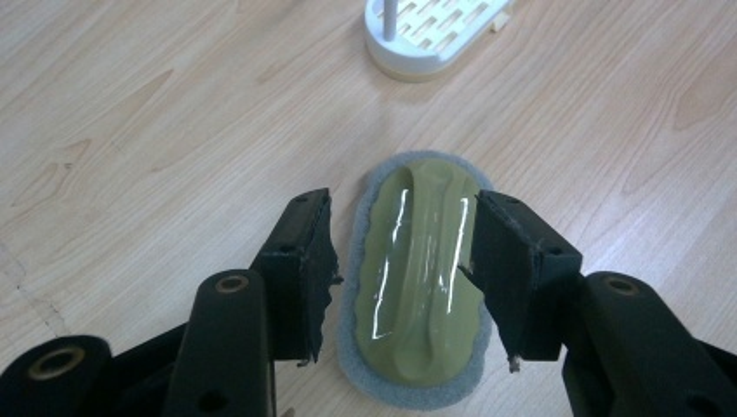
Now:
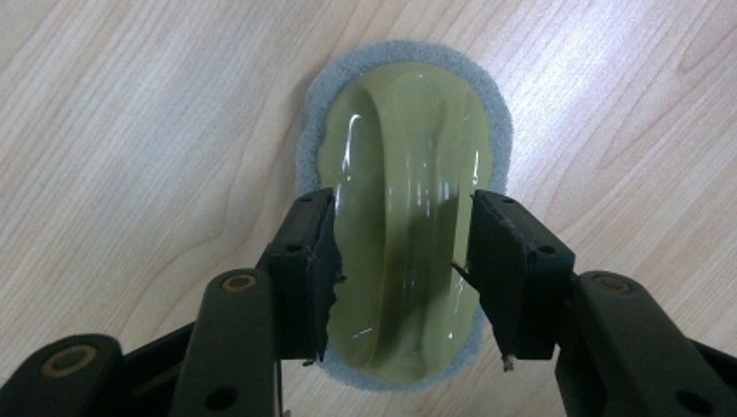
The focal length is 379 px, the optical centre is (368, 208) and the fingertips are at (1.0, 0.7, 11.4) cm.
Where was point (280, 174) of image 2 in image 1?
[342, 230]
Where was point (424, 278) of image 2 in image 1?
[431, 285]
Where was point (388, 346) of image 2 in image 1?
[399, 345]
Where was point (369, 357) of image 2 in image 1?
[385, 357]
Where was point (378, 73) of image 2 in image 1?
[415, 162]
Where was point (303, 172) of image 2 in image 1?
[359, 219]
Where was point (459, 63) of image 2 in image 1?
[466, 165]
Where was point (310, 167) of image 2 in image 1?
[365, 217]
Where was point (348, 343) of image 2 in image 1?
[367, 347]
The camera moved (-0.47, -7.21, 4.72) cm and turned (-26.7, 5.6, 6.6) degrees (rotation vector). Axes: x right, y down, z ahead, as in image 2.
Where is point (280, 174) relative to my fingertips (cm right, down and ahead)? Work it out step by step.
Match in image 1: (342, 230)
Lens distortion: small
With the camera's turn undone = (342, 230) rotated by (26.7, -5.6, -6.6) degrees = (292, 49)
Shift in y = 49 - 174 = -125 px
Pixels from centre = 49 - 208 = -159 px
Depth = (focal length * move down - pixels from centre * move ahead) / shift = (379 * (-7.21) - (-159) * 4.72) / (-125) = (-2732.59 - (-750.48)) / (-125) = -1982.11 / (-125) = 15.9 cm
Right of the camera = (x - centre x) * depth / focal length = (280 - 368) * 15.9 / 379 = -3.7 cm
Down from the camera = (y - centre y) * depth / focal length = (174 - 208) * 15.9 / 379 = -1.4 cm
Offset = (right, down, depth) - fingertips = (-3.7, -1.4, 15.9) - (1.0, 0.7, 11.4) = (-4.7, -2.1, 4.5) cm
Between the fingers? no
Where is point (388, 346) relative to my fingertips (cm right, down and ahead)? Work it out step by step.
Match in image 1: (399, 345)
Lens distortion: small
With the camera's turn undone = (399, 345) rotated by (26.7, -5.6, -6.6) degrees = (365, 161)
Shift in y = 161 - 346 = -185 px
Pixels from centre = 161 - 208 = -47 px
Depth = (focal length * move down - pixels from centre * move ahead) / shift = (379 * (-7.21) - (-47) * 4.72) / (-185) = (-2732.59 - (-221.84)) / (-185) = -2510.75 / (-185) = 13.6 cm
Right of the camera = (x - centre x) * depth / focal length = (388 - 368) * 13.6 / 379 = 0.7 cm
Down from the camera = (y - centre y) * depth / focal length = (346 - 208) * 13.6 / 379 = 5.0 cm
Offset = (right, down, depth) - fingertips = (0.7, 5.0, 13.6) - (1.0, 0.7, 11.4) = (-0.3, 4.3, 2.2) cm
Between the fingers? no
